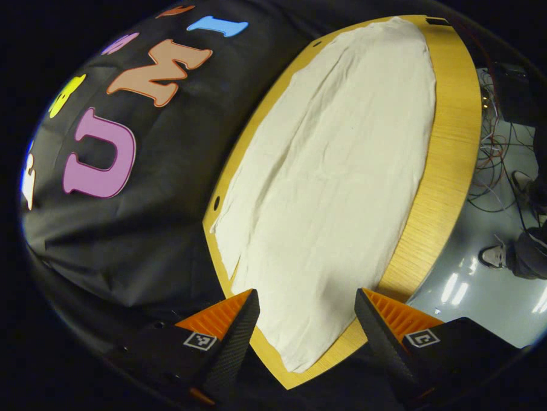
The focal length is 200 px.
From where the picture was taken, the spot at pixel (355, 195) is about 189 millimetres away.
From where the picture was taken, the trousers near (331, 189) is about 221 millimetres away.
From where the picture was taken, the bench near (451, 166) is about 106 millimetres away.
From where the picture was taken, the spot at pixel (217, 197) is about 703 millimetres away.
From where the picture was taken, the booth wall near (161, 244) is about 671 millimetres away.
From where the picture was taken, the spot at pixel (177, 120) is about 563 millimetres away.
